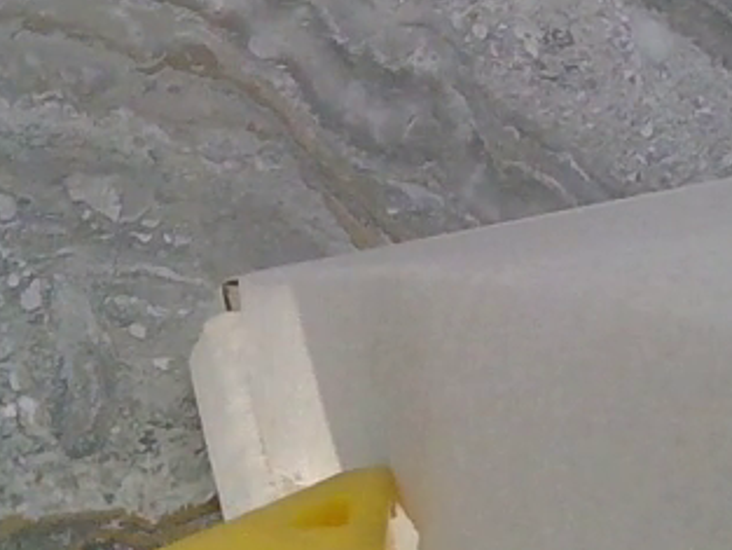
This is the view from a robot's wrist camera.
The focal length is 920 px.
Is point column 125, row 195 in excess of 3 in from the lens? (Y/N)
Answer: Y
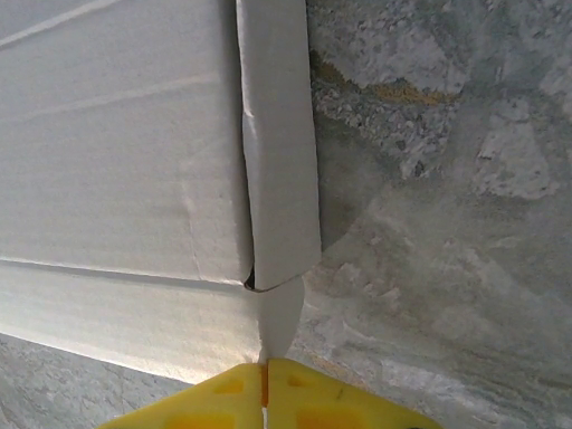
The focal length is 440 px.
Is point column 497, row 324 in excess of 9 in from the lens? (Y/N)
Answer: N
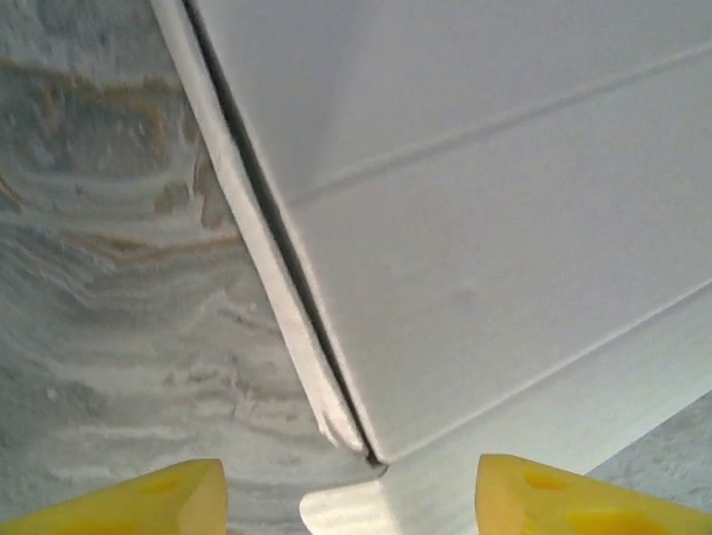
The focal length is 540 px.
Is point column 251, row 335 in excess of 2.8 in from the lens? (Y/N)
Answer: Y
